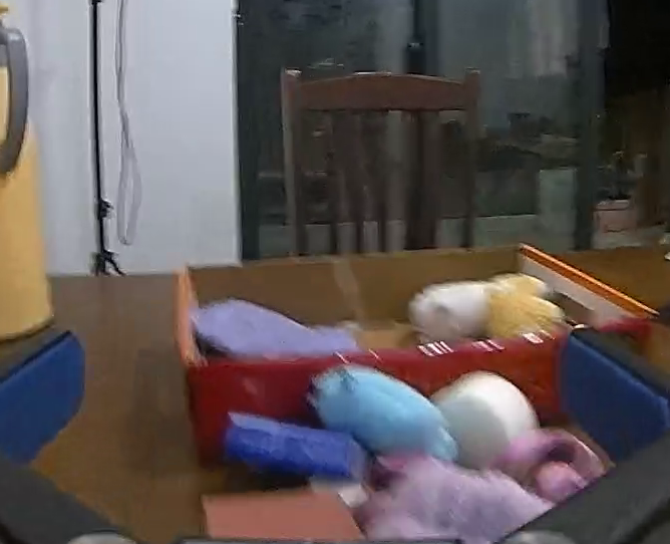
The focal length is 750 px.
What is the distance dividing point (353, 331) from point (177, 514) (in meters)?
0.31

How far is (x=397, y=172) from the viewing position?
1.75m

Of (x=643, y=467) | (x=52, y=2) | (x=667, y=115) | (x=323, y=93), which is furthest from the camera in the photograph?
(x=667, y=115)

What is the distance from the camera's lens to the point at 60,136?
6.678 feet

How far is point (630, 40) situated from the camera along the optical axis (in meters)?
2.77

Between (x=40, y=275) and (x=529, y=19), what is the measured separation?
2058mm

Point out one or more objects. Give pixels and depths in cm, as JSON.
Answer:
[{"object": "white roll", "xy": [483, 416], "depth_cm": 42.4}, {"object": "red box", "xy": [258, 383], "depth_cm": 45.5}, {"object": "light blue plush", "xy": [376, 404], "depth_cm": 40.8}, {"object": "purple fluffy toy", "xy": [446, 491], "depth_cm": 29.8}, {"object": "folded purple cloth", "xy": [261, 329], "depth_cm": 60.6}, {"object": "white-and-yellow plush", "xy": [483, 303], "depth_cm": 63.9}]

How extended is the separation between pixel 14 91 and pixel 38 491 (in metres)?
0.58

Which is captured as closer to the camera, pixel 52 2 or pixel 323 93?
pixel 323 93

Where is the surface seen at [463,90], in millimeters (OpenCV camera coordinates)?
(262, -362, 1467)

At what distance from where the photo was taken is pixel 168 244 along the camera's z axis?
218.0 cm

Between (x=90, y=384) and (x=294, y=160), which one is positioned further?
(x=294, y=160)

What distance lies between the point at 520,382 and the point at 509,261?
24.6cm

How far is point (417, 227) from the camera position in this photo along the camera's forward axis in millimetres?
1831

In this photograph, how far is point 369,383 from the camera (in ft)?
1.37

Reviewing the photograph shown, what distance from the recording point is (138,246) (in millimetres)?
2164

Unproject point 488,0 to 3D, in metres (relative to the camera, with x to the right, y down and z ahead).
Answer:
(0.508, -0.872, 2.285)

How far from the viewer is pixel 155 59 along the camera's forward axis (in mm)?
2031
